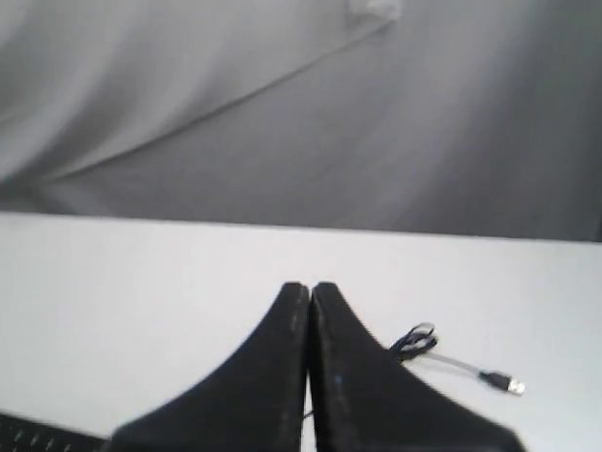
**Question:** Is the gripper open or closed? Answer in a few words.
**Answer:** Closed, or very nearly so

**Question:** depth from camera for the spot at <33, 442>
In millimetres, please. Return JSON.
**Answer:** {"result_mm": 479}

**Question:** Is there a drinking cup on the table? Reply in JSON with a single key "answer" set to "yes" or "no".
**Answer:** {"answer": "no"}

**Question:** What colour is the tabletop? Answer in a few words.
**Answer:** White

